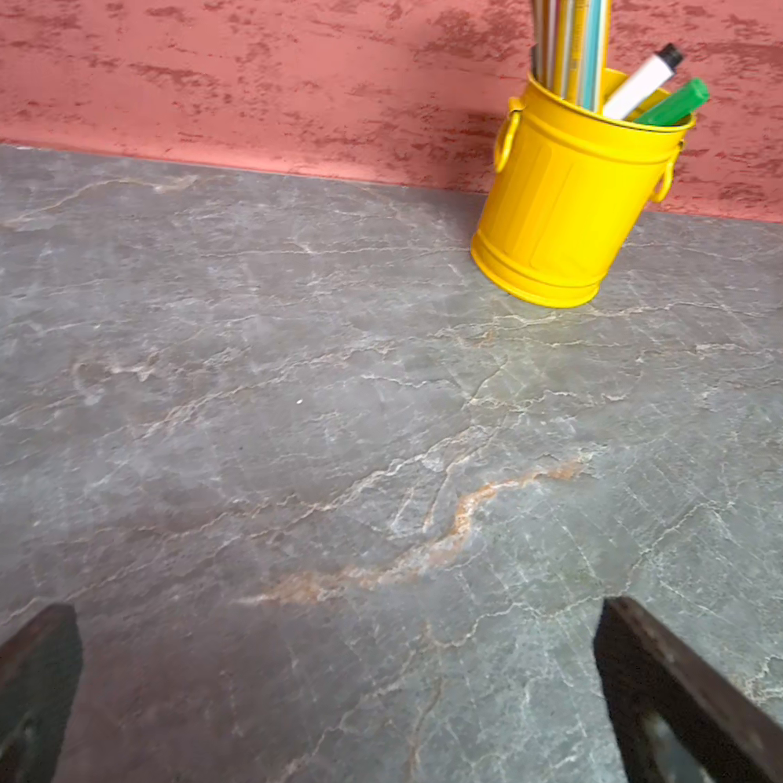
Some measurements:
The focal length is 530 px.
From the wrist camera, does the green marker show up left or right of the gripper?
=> right
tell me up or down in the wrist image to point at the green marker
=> up
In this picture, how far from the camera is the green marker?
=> 29.5 centimetres
